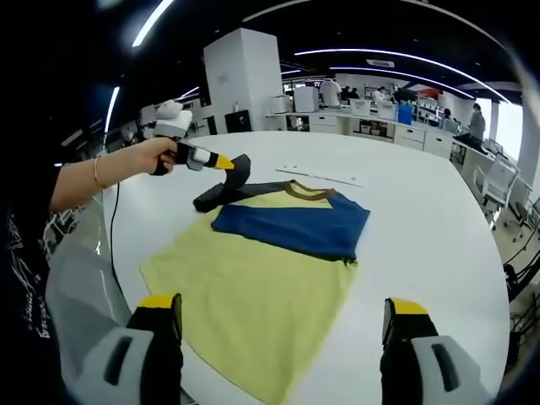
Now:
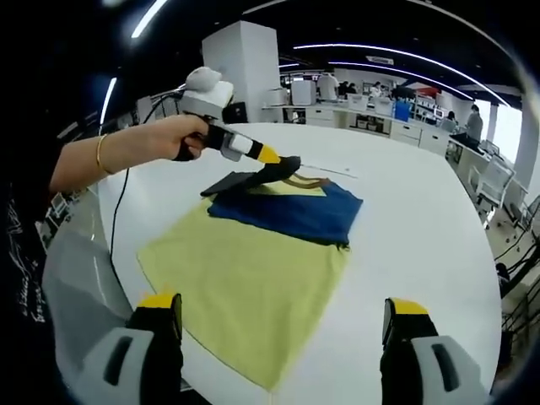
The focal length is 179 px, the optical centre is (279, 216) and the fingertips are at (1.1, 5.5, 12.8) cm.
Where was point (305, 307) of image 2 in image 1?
[312, 323]
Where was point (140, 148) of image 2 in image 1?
[128, 165]
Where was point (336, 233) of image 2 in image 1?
[342, 247]
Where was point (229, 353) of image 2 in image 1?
[233, 369]
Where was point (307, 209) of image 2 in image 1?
[313, 222]
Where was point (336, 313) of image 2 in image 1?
[343, 330]
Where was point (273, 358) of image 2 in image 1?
[278, 374]
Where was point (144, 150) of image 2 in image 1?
[131, 167]
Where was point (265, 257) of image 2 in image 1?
[270, 274]
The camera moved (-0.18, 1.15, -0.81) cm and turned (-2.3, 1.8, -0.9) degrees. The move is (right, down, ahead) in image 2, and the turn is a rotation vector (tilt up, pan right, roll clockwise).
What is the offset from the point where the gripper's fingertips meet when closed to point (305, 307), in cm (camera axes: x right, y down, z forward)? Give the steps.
Same point in image 1: (312, 323)
Lens distortion: too large to triangulate
Depth by eye ~ 20.6 cm
Right of the camera ~ 3.3 cm
Down from the camera ~ 11.7 cm
From the fingertips = (right, down, depth) - fingertips = (3.3, 11.7, 20.6) - (1.1, 5.5, 12.8) = (2.2, 6.2, 7.8) cm
Between the fingers? no
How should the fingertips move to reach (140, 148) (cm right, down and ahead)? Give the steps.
Same point in image 1: (128, 165)
Lens distortion: too large to triangulate
Depth by eye ~ 15.0 cm
Right of the camera ~ -16.3 cm
Down from the camera ~ -7.9 cm
From the fingertips = (right, down, depth) - fingertips = (-16.3, -7.9, 15.0) - (1.1, 5.5, 12.8) = (-17.4, -13.4, 2.2) cm
Between the fingers? no
